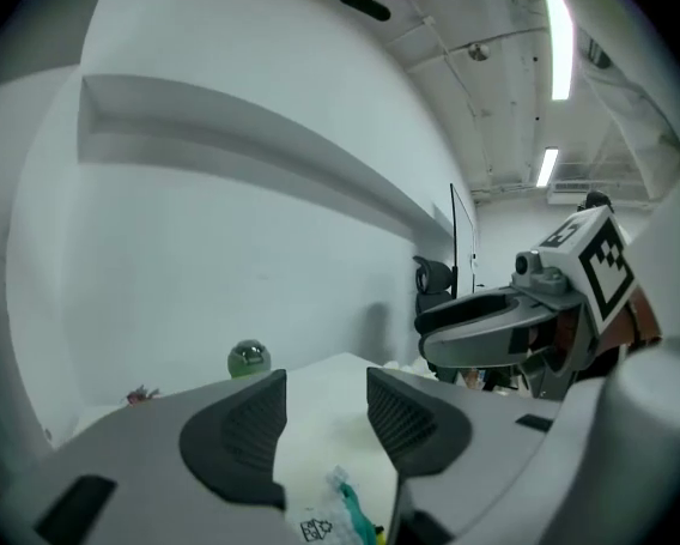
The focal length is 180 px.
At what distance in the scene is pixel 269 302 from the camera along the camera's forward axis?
0.552 meters

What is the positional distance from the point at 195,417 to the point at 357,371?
22.66 inches

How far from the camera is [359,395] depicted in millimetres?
405

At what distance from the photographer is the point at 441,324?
0.166 m

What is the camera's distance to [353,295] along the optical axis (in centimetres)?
83.2

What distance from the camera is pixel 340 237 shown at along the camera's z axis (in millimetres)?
771

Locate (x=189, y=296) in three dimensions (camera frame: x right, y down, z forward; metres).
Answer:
(-0.396, 0.060, 0.386)

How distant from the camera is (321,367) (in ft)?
1.840

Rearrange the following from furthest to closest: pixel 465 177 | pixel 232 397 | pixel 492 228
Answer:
1. pixel 492 228
2. pixel 465 177
3. pixel 232 397

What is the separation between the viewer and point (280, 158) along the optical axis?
56.5cm

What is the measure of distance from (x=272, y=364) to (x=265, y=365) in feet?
0.933

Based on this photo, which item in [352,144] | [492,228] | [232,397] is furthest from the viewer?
[492,228]

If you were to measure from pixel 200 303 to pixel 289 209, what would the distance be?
1.352 feet

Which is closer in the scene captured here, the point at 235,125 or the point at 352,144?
the point at 235,125

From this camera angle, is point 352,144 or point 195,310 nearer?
point 195,310

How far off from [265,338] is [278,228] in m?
0.367

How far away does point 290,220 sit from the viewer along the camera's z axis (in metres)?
0.602

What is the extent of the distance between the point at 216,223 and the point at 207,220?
0.079 ft

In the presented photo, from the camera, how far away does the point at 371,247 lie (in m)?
0.928

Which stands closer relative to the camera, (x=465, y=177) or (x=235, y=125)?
(x=235, y=125)

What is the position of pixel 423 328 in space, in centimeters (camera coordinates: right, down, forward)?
(8.5, 5.6, 17.1)

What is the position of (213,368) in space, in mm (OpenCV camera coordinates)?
(-365, 277, 414)

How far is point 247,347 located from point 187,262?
29.0cm
